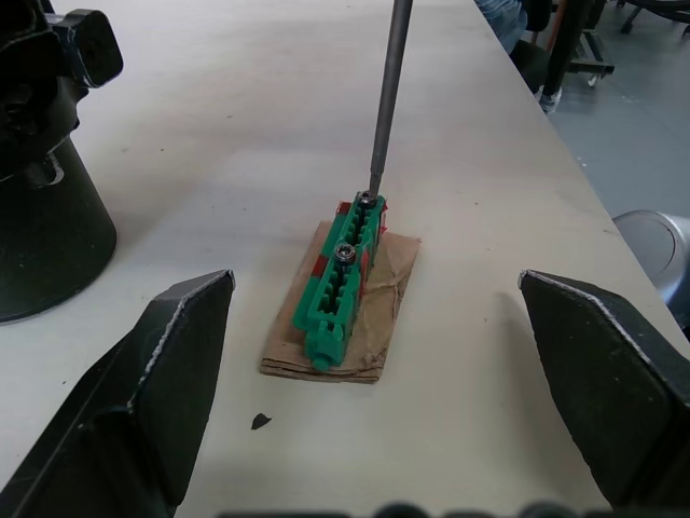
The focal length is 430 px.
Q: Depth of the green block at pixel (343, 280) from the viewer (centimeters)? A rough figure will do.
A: I'd estimate 10 centimeters.
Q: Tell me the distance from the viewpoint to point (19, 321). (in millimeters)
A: Roughly 110 millimeters from the viewpoint.
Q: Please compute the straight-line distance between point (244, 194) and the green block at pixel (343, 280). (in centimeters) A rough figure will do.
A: approx 6 centimeters
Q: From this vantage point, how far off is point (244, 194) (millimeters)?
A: It's roughly 146 millimeters from the lens.
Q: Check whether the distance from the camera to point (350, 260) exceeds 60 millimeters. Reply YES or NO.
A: YES
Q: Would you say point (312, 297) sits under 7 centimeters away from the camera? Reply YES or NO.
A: NO
